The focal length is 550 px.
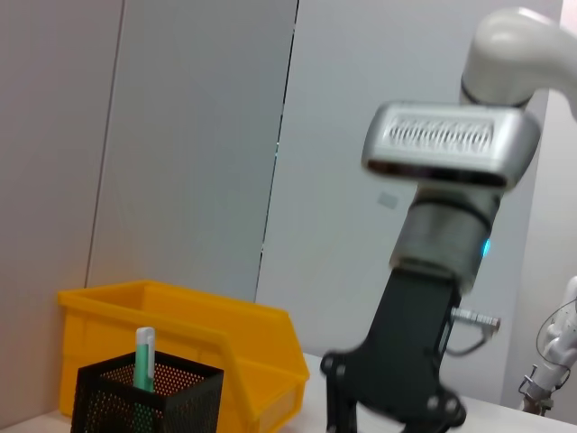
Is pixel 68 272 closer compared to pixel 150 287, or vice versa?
pixel 68 272

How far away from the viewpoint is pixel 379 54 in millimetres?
860

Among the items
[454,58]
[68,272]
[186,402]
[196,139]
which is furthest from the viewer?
[454,58]

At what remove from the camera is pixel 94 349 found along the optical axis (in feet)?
1.68

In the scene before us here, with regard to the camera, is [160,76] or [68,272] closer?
[68,272]

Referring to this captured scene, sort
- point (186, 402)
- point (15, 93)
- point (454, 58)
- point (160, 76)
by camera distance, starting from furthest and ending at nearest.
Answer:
1. point (454, 58)
2. point (160, 76)
3. point (15, 93)
4. point (186, 402)

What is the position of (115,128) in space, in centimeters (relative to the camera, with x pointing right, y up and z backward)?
(-17.0, 9.2, -56.3)

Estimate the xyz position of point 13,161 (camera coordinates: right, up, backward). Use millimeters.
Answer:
(-224, 47, -462)

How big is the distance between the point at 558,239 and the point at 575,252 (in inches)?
3.26

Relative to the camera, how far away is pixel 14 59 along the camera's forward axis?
0.45 meters

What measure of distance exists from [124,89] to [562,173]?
87.21 inches

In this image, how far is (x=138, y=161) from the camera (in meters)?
0.60

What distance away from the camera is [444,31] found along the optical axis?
0.83 m

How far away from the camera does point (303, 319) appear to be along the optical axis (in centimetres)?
89.5

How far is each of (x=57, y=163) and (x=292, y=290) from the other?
0.48m

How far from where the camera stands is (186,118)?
2.198ft

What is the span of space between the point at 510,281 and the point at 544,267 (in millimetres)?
1729

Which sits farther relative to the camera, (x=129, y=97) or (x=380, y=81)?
(x=380, y=81)

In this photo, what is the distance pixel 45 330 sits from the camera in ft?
1.71

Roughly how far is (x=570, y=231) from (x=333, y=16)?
1861 millimetres

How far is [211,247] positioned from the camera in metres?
0.77

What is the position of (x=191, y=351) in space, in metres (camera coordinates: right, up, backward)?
(-0.078, -0.113, -0.471)

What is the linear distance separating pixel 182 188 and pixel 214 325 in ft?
0.60
